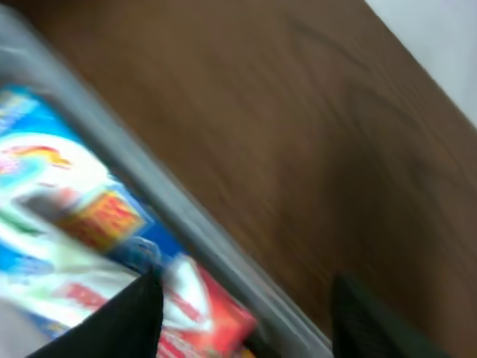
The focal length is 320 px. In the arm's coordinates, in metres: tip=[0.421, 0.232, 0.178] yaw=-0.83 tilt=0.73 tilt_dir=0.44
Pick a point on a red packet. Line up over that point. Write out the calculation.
Red packet: at (208, 323)
Going straight down, the gripper lands at: (194, 277)
Offset right in the image ≈ 0.012 m
Offset up in the image ≈ -0.031 m
Image right, in the arm's axes = (cos(yaw), sin(yaw)) = (cos(-0.83), sin(-0.83)) = (0.675, -0.738)
Image up, in the arm's axes = (-sin(yaw), cos(yaw)) = (0.738, 0.675)
Move = offset right · image right + offset up · image up = 0.012 · (0.675, -0.738) + (-0.031) · (0.738, 0.675) = (-0.015, -0.030) m
Target = tip + move = (0.421, 0.232) + (-0.015, -0.030) = (0.406, 0.202) m
Length of the move = √((-0.015)² + (-0.030)²) = 0.034 m
Lined up already (within 0.02 m)? 0.034 ≥ 0.02, so no
